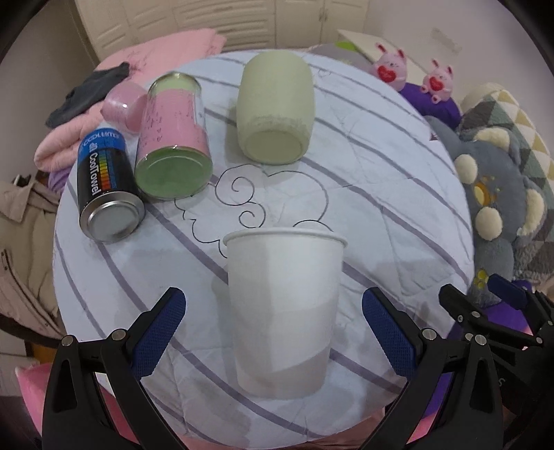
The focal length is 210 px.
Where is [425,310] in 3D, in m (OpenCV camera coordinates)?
(0.129, 0.070, 0.136)

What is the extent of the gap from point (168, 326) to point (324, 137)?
210 millimetres

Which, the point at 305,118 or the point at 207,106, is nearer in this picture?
the point at 305,118

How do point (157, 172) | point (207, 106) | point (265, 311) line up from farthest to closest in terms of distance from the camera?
point (207, 106) > point (157, 172) > point (265, 311)

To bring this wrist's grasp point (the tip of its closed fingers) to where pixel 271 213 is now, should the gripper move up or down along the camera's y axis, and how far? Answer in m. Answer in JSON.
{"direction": "up", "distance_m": 0.046}

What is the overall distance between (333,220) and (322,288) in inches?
3.29

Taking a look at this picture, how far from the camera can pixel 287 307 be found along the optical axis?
9.0cm

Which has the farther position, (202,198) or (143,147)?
(202,198)

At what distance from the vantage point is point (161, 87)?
0.16 metres

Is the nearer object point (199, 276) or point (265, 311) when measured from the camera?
point (265, 311)

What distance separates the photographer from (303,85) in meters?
0.16

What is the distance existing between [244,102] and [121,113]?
0.16 metres

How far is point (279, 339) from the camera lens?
0.09m

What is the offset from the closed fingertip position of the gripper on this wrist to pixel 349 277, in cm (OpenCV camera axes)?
(5.8, 0.3, 2.0)

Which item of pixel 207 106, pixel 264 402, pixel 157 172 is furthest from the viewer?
pixel 207 106

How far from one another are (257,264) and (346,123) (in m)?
0.20

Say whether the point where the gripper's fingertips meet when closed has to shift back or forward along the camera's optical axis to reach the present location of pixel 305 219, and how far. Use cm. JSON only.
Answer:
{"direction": "forward", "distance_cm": 3.8}

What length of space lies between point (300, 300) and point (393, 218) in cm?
12.8

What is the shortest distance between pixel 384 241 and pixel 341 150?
98mm

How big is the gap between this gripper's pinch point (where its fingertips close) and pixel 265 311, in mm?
39

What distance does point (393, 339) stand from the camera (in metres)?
0.07

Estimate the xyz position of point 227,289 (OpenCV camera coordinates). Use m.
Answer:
(-0.033, 0.045, 0.150)

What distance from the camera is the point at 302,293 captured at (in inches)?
3.61

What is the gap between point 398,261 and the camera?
15.3 cm

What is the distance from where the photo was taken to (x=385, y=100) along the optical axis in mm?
234

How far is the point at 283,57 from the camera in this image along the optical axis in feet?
0.51

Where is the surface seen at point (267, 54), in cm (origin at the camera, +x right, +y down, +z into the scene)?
(-0.5, -16.8, 15.8)
